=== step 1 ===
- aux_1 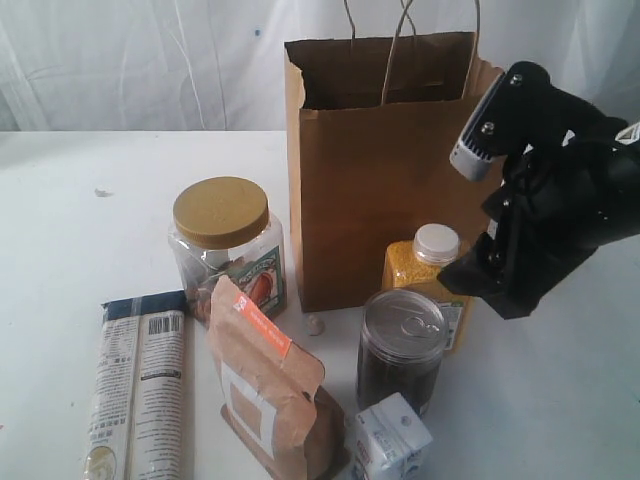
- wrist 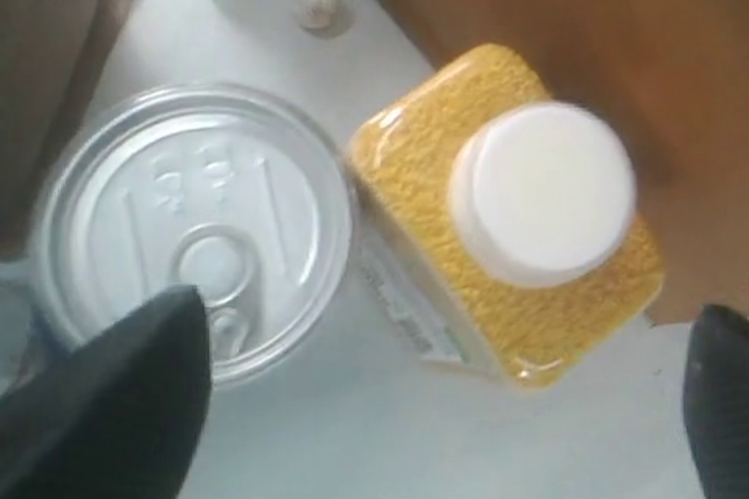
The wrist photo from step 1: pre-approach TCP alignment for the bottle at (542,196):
19 millimeters right, 5 millimeters up
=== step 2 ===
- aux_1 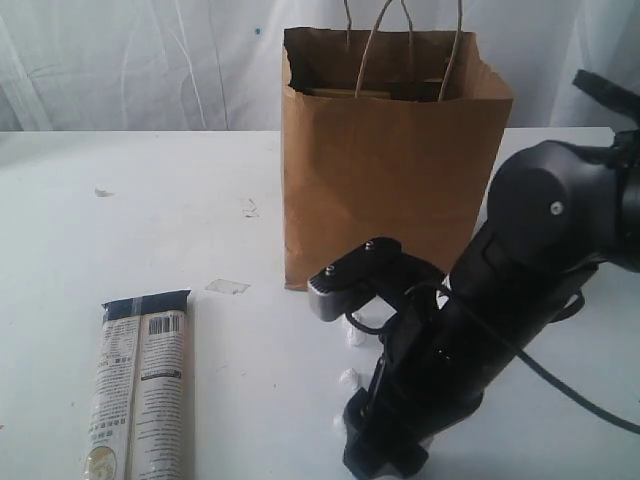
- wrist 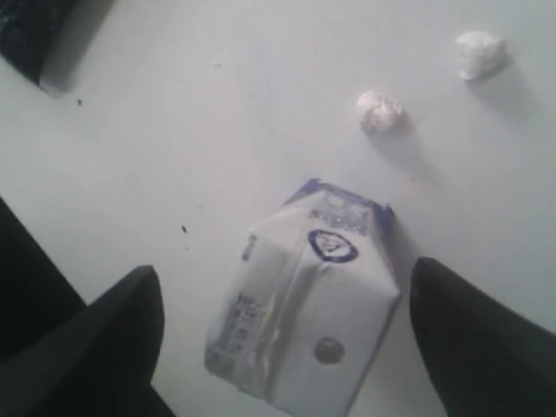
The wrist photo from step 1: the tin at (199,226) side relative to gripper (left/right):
left
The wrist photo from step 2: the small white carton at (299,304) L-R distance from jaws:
5 millimeters right
